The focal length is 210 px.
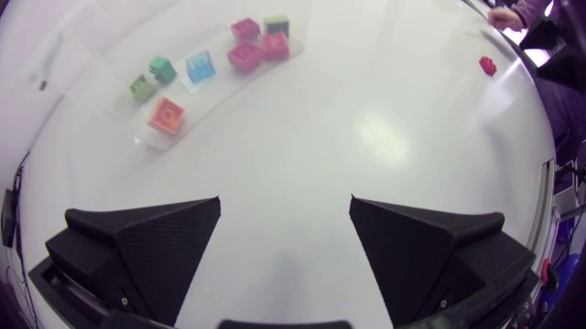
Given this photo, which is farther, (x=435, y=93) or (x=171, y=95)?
(x=435, y=93)

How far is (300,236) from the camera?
165mm

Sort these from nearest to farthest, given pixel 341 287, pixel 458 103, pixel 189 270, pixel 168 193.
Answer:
pixel 189 270 → pixel 341 287 → pixel 168 193 → pixel 458 103

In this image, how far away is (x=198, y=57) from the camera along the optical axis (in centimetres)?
15.2

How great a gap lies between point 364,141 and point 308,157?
2.39 inches

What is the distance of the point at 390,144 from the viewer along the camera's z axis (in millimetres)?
194

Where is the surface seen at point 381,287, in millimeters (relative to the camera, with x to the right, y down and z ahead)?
(42, 59, 67)

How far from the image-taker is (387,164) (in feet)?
0.608

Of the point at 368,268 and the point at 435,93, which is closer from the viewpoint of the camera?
the point at 368,268

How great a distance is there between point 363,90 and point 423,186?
128 mm

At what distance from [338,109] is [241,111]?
0.105 metres

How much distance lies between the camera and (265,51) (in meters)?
0.206

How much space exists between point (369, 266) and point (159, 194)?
0.215 metres

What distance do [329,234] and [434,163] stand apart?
0.138 m

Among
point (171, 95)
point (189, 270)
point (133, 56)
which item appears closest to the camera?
point (189, 270)

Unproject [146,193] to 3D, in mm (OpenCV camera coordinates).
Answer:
(-151, 48, 187)

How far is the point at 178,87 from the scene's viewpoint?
0.163 metres

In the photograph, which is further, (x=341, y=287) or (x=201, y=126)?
(x=201, y=126)

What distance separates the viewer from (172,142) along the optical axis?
206 mm

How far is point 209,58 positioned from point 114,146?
19.1 cm

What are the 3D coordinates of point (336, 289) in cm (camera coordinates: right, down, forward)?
(4.4, 11.9, 14.3)

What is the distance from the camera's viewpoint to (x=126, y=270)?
0.037m

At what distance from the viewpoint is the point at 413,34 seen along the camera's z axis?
0.275 m
